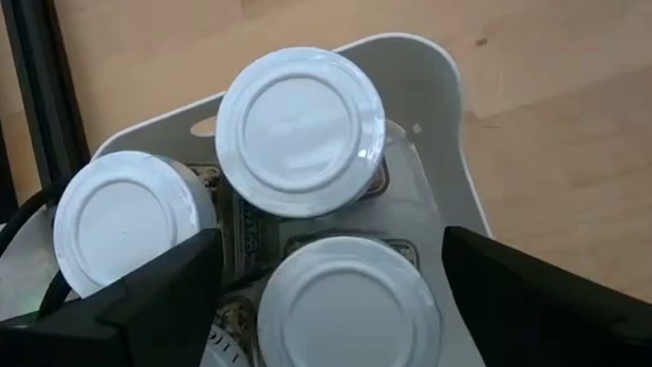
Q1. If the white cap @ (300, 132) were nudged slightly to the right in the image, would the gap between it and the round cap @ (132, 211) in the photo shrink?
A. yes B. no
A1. B

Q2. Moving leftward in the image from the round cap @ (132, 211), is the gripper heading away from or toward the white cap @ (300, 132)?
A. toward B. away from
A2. B

